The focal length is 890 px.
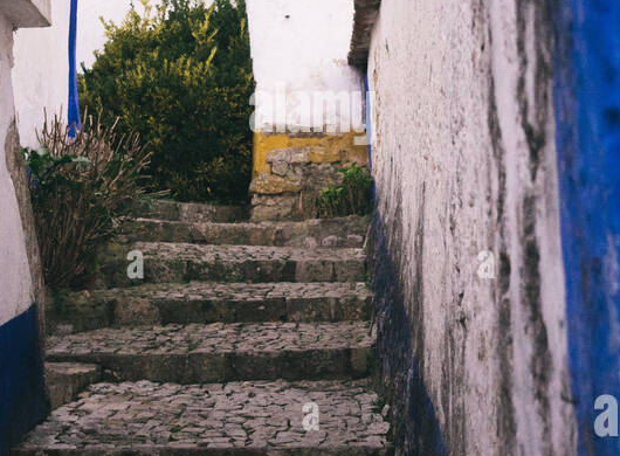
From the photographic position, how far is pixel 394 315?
4.44 m

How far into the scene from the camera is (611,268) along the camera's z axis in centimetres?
138

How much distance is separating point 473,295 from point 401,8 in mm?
2438

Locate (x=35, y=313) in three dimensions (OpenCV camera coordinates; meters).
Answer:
(-1.39, 0.43, 4.56)

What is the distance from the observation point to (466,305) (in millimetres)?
2344

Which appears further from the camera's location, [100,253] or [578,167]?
[100,253]

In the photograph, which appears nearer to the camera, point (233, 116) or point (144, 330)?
point (144, 330)

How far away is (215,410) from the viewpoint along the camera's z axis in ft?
15.1

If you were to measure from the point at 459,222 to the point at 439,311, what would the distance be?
20.8 inches

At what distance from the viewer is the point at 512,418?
70.3 inches

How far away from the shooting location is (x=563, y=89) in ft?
4.78

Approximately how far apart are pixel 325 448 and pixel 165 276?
8.95 feet

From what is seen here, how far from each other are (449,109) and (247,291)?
365cm

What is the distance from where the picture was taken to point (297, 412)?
14.9ft

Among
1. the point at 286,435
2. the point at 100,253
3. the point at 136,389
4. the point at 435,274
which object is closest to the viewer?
the point at 435,274

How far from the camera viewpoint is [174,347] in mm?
5320

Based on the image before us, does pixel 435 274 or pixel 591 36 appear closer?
pixel 591 36

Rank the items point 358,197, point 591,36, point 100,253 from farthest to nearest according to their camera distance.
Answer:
point 358,197 → point 100,253 → point 591,36

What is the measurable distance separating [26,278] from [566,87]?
3523mm

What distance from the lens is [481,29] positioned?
6.70 feet

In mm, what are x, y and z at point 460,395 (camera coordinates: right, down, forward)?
(412, 456, 2469)

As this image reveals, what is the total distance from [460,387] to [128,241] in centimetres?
463

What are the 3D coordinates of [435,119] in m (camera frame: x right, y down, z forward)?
(0.42, -0.37, 2.98)
